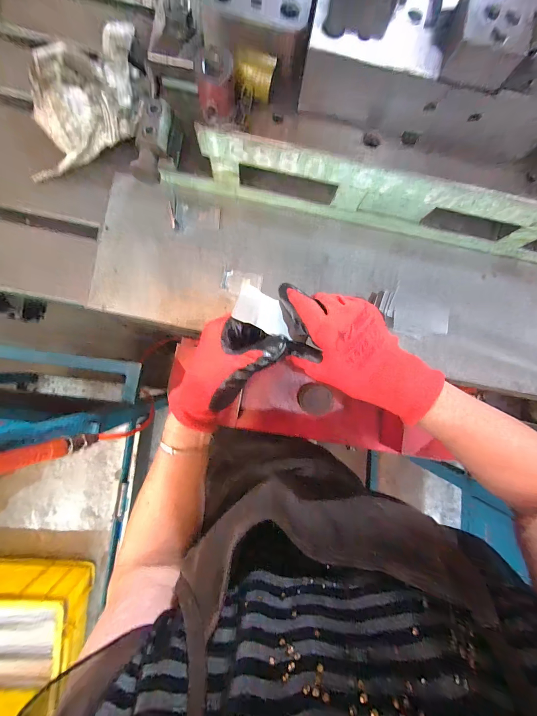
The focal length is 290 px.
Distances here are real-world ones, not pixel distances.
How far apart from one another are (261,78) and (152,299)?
0.305m

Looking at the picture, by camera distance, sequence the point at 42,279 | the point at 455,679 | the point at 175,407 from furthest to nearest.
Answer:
the point at 42,279, the point at 175,407, the point at 455,679

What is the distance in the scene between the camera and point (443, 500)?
4.271ft

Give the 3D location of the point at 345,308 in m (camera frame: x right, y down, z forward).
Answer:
(0.067, -0.043, 0.251)

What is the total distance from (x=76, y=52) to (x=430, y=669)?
2.390ft

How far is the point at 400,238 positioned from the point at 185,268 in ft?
1.158

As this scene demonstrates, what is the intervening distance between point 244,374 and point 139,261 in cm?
29.6

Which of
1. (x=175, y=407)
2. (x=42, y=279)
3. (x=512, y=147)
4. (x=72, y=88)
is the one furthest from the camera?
(x=42, y=279)

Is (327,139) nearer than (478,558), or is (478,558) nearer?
(478,558)

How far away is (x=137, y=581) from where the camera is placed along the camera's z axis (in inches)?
10.60

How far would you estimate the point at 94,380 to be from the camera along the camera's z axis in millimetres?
1245

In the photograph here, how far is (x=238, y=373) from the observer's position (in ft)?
0.909

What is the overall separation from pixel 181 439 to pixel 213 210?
1.151ft

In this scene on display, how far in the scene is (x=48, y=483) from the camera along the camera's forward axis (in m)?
0.647

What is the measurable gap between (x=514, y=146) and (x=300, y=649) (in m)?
0.510

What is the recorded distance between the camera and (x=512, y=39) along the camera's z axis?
0.250 metres

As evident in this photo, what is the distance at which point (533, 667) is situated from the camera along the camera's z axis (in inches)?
5.75

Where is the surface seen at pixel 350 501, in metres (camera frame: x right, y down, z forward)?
(0.077, 0.135, 0.272)

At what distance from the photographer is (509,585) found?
199 mm

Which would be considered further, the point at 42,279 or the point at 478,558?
the point at 42,279

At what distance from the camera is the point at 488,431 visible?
26.2 cm

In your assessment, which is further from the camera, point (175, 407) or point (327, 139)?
point (327, 139)

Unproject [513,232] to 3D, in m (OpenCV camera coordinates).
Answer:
(0.362, -0.185, 0.427)
